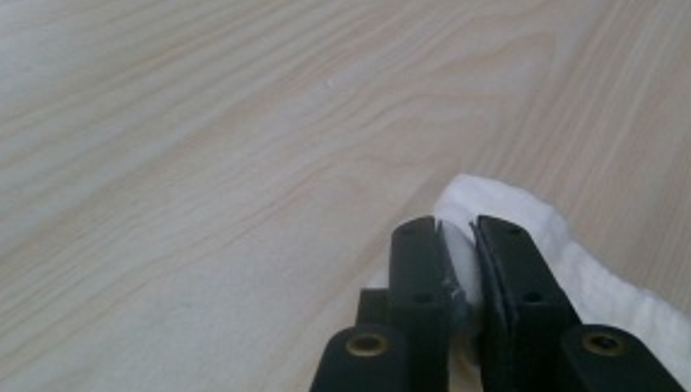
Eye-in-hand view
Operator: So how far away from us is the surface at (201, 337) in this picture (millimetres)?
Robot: 123 millimetres
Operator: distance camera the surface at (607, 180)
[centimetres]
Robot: 19 centimetres
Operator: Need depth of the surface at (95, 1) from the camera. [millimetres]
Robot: 168 millimetres
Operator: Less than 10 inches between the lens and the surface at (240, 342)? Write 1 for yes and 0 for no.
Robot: 1
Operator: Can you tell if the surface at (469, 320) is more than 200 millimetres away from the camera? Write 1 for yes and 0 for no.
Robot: 0
